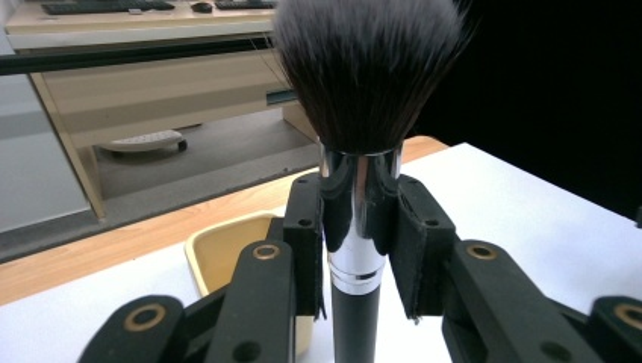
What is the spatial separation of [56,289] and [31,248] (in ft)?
3.826

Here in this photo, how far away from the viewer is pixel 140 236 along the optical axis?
0.435 m

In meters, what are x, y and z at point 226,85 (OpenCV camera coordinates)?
(-0.402, -0.411, 1.407)

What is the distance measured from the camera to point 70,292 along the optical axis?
0.338 m

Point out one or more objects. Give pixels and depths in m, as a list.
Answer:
- brush (362, 152): 0.079 m
- cup (220, 256): 0.277 m

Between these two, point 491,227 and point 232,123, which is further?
point 232,123

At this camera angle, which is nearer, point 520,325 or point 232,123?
point 520,325

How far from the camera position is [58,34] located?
3.301 ft

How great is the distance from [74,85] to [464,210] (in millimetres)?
1302

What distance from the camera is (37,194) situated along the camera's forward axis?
1198mm

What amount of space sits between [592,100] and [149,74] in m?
1.484

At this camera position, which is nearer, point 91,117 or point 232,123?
point 91,117

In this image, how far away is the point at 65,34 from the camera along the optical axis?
1.014 meters

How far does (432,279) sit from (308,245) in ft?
0.100

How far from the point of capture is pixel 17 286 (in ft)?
1.185

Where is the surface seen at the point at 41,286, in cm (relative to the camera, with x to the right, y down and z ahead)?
(-31.0, 11.8, 36.2)

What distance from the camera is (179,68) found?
1276 millimetres

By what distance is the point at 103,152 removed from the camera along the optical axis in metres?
1.843
